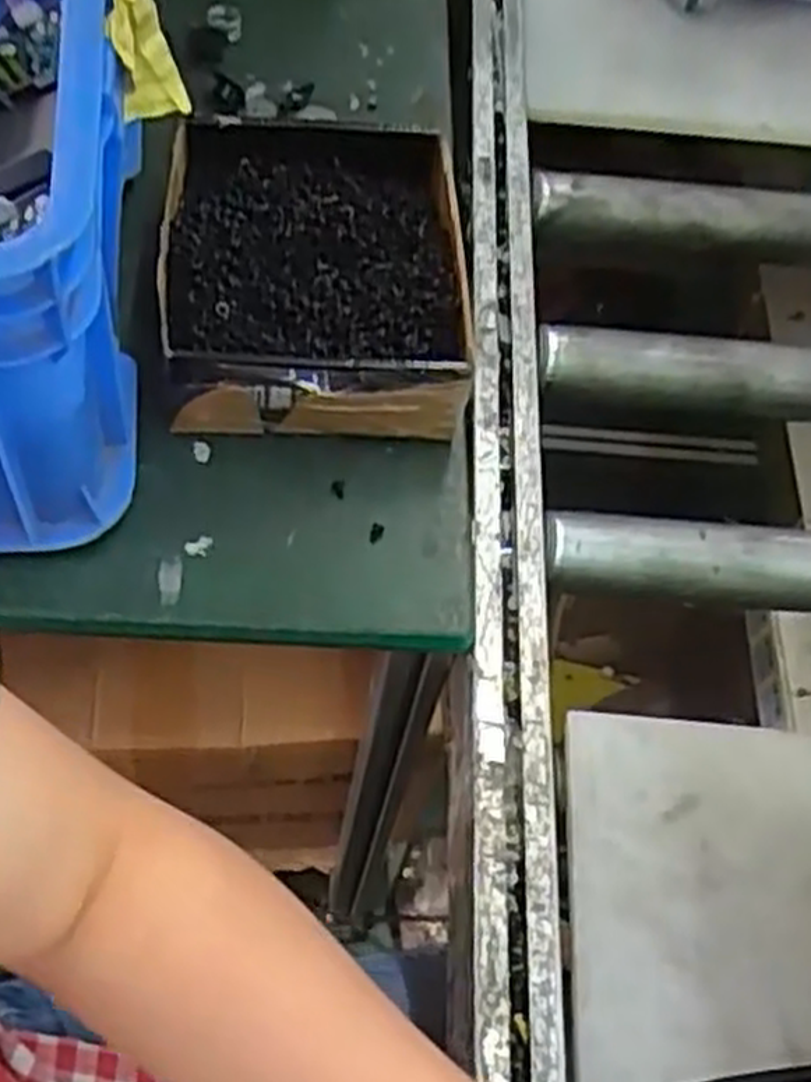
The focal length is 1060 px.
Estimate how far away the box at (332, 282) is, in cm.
62.9
